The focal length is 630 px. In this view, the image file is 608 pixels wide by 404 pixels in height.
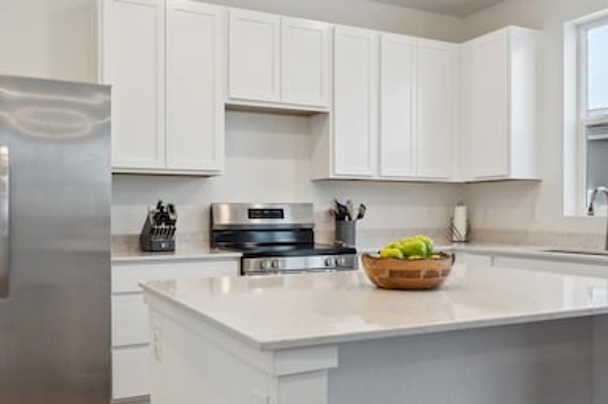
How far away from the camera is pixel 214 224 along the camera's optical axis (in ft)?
13.4

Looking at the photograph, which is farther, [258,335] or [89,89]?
[89,89]

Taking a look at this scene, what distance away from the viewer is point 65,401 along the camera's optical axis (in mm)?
2983

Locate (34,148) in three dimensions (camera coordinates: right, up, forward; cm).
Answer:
(-126, 25, 292)

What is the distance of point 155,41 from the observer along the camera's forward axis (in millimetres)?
3633

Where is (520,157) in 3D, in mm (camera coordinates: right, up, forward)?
(1491, 306, 4311)

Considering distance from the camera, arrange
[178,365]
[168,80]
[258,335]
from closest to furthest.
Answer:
1. [258,335]
2. [178,365]
3. [168,80]

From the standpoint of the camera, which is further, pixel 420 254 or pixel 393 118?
pixel 393 118

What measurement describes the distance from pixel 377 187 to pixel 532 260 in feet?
4.52

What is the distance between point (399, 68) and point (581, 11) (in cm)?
123

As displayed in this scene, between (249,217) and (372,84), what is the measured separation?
4.14ft

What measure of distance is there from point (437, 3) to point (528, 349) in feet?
11.5

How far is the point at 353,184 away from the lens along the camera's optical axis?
465 centimetres

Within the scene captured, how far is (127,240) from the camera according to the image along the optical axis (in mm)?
3853

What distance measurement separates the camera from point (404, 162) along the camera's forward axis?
448 cm

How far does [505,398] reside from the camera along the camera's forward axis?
189cm

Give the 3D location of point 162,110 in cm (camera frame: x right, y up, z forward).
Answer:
(-83, 54, 366)

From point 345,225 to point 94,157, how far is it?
1.92 m

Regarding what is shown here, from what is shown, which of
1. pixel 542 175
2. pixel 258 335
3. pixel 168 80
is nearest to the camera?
pixel 258 335

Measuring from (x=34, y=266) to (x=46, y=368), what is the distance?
481 mm

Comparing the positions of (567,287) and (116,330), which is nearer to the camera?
(567,287)

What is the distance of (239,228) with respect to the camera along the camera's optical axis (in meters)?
4.13

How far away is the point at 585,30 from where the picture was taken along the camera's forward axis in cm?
420
